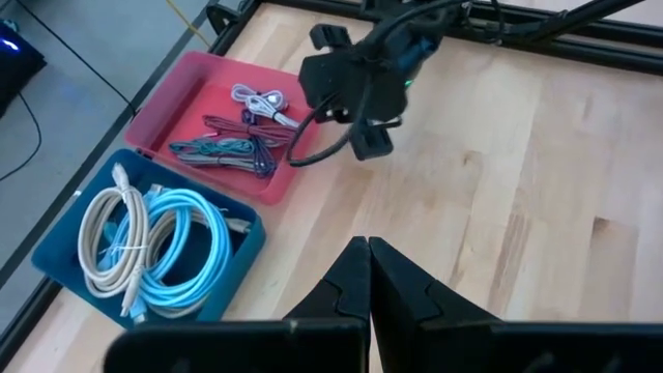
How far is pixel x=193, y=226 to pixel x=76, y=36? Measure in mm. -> approximately 2321 millimetres
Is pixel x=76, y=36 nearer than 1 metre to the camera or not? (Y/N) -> N
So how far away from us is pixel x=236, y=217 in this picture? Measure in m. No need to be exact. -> approximately 0.45 metres
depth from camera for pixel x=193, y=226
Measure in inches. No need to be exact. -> approximately 19 inches
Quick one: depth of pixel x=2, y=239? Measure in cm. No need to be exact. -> approximately 150 centimetres
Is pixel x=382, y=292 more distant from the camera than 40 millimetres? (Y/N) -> Y
